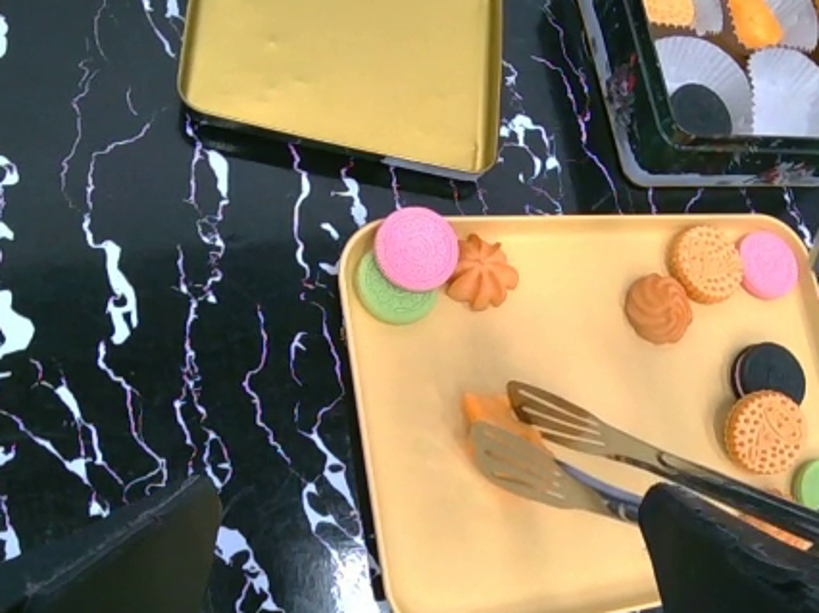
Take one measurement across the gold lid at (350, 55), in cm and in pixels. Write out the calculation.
True size ≈ 18.3 cm
Edges: (181, 50), (500, 60)
Apparent size = sqrt((500 - 181)^2 + (60 - 50)^2) = 319 px
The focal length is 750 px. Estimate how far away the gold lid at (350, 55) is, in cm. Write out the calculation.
Distance = focal length * true size / apparent size = 750 * 18.3 / 319 = 43.0 cm
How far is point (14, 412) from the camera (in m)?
0.33
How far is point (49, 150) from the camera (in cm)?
36.3
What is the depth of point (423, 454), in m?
0.38
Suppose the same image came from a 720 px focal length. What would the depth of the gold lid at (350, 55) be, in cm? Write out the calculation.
Distance = focal length * true size / apparent size = 720 * 18.3 / 319 = 41.3 cm
